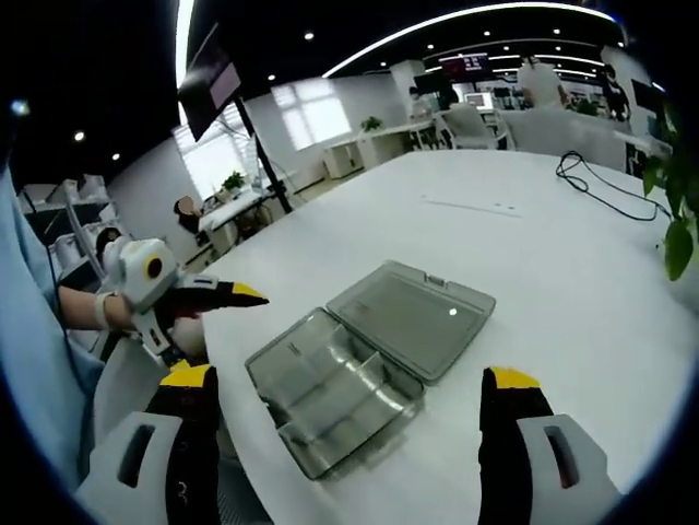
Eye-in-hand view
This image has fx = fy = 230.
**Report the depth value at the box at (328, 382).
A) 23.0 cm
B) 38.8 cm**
A) 23.0 cm

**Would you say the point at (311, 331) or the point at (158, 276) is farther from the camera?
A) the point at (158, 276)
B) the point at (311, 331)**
B) the point at (311, 331)

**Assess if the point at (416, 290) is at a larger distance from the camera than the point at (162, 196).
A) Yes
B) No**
B) No

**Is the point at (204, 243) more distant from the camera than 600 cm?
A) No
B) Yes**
A) No

